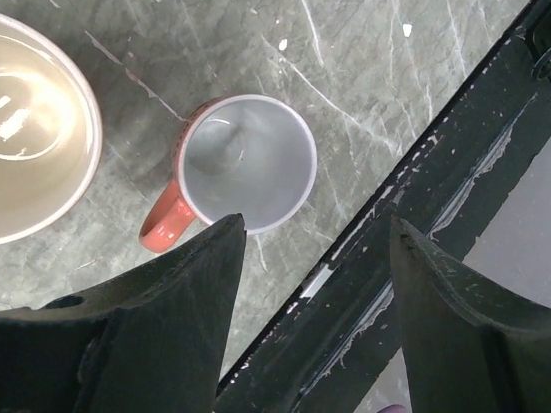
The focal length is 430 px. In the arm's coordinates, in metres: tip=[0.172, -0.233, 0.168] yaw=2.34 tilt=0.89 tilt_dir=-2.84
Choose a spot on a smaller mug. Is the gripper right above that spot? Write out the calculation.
Smaller mug: pixel (245, 155)
Going straight down, the gripper lands at: (215, 177)
Gap right in the image ≈ 0.020 m
Gap up in the image ≈ 0.014 m
Image right, in the arm's axes = (cos(yaw), sin(yaw)) = (cos(2.34), sin(2.34)) = (-0.696, 0.718)
Image up, in the arm's axes = (-sin(yaw), cos(yaw)) = (-0.718, -0.696)
Move = gap right × image right + gap up × image up = 0.020 × (-0.696, 0.718) + 0.014 × (-0.718, -0.696) = (-0.024, 0.005) m
Goal = tip + move = (0.172, -0.233) + (-0.024, 0.005) = (0.148, -0.228) m
Distance to move = √((-0.024)² + 0.005²) = 0.025 m
Lined up (within 0.02 m)? 0.025 ≥ 0.02, so no
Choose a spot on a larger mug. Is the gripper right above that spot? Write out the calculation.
Larger mug: pixel (6, 127)
Going straight down, the gripper lands at: (215, 177)
Gap right in the image ≈ -0.109 m
Gap up in the image ≈ 0.032 m
Image right, in the arm's axes = (cos(yaw), sin(yaw)) = (cos(2.34), sin(2.34)) = (-0.696, 0.718)
Image up, in the arm's axes = (-sin(yaw), cos(yaw)) = (-0.718, -0.696)
Move = gap right × image right + gap up × image up = -0.109 × (-0.696, 0.718) + 0.032 × (-0.718, -0.696) = (0.053, -0.101) m
Goal = tip + move = (0.172, -0.233) + (0.053, -0.101) = (0.225, -0.334) m
Distance to move = √(0.053² + (-0.101)²) = 0.114 m
Lined up (within 0.02 m)? 0.114 ≥ 0.02, so no
